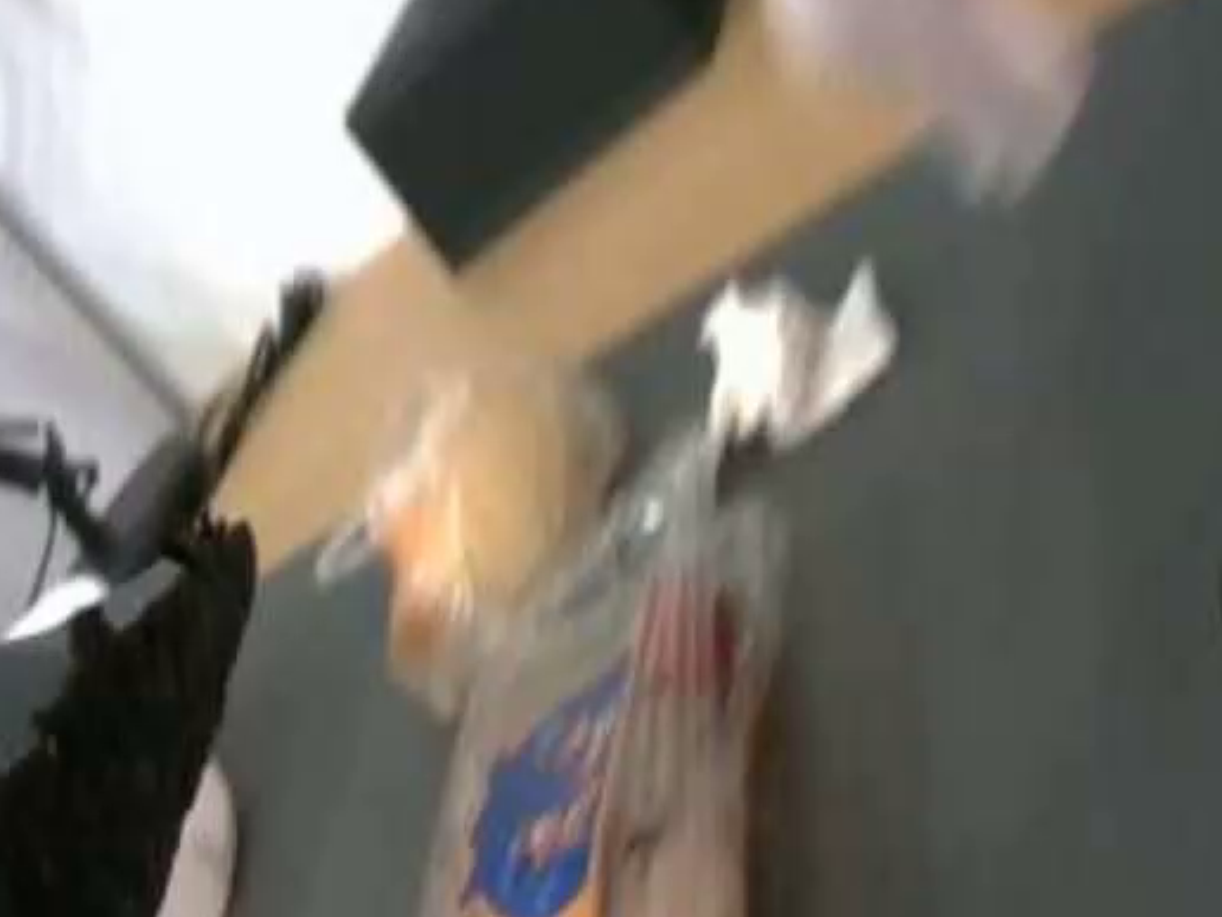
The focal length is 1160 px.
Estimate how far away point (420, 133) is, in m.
0.648
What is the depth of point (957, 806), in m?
0.273
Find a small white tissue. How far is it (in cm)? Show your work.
Location: (796, 366)
Endpoints: (716, 372), (894, 344)
Size in the image = √((894 - 716)² + (372 - 344)²) = 180 px
Physical size ≈ 5.8 cm
Depth = focal length · physical size / size in the image = 1160 · 5.8 / 180 = 37.4 cm
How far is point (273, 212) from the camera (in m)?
0.889
